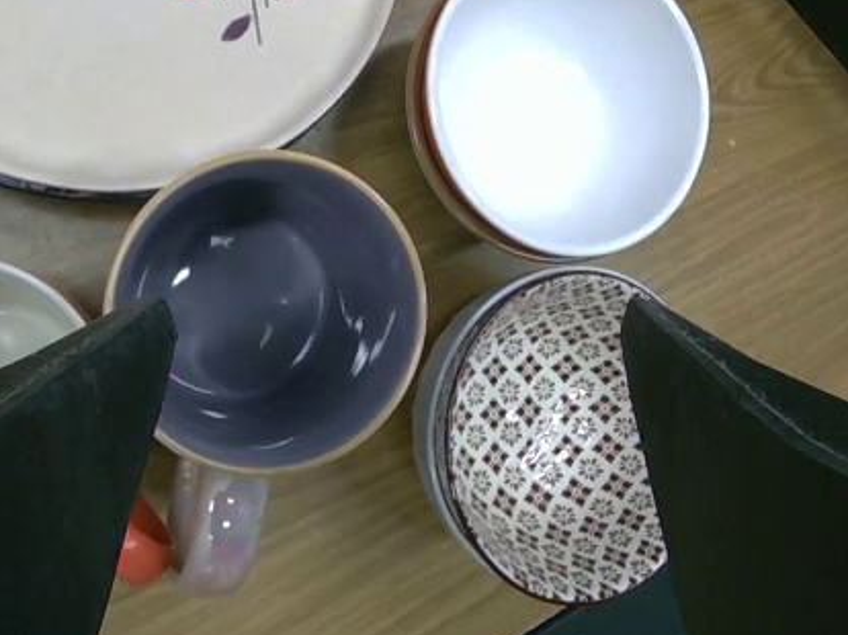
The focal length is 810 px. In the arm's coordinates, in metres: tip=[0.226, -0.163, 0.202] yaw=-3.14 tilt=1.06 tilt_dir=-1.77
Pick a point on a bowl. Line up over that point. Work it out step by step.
Bowl: at (568, 101)
Going straight down, the gripper lands at: (261, 325)
Offset right in the picture ≈ 0.116 m
Offset up in the picture ≈ 0.091 m
Picture right, in the arm's axes = (cos(yaw), sin(yaw)) = (cos(-3.14), sin(-3.14)) = (-1.000, -0.002)
Picture up, in the arm's axes = (-sin(yaw), cos(yaw)) = (0.002, -1.000)
Move = offset right × picture right + offset up × picture up = 0.116 × (-1.000, -0.002) + 0.091 × (0.002, -1.000) = (-0.116, -0.091) m
Target = tip + move = (0.226, -0.163) + (-0.116, -0.091) = (0.110, -0.254) m
Distance to move = √((-0.116)² + (-0.091)²) = 0.147 m
Lined up before the move (within 0.02 m)? 0.147 ≥ 0.02, so no
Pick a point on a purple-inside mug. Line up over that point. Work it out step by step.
Purple-inside mug: at (285, 267)
Going straight down, the gripper lands at: (261, 325)
Offset right in the picture ≈ 0.008 m
Offset up in the picture ≈ 0.023 m
Picture right, in the arm's axes = (cos(yaw), sin(yaw)) = (cos(-3.14), sin(-3.14)) = (-1.000, -0.002)
Picture up, in the arm's axes = (-sin(yaw), cos(yaw)) = (0.002, -1.000)
Move = offset right × picture right + offset up × picture up = 0.008 × (-1.000, -0.002) + 0.023 × (0.002, -1.000) = (-0.008, -0.023) m
Target = tip + move = (0.226, -0.163) + (-0.008, -0.023) = (0.218, -0.186) m
Distance to move = √((-0.008)² + (-0.023)²) = 0.024 m
Lined up before the move (within 0.02 m)? 0.024 ≥ 0.02, so no
